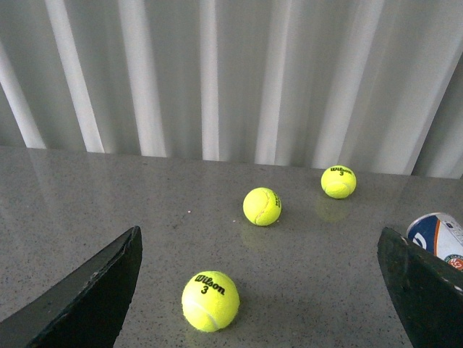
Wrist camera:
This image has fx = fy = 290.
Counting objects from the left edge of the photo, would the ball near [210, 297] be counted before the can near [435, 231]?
yes

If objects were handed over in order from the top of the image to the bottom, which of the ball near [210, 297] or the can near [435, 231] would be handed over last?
the ball

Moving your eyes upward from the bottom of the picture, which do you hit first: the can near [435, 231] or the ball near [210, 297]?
the ball

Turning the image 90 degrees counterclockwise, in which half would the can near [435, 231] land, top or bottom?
top

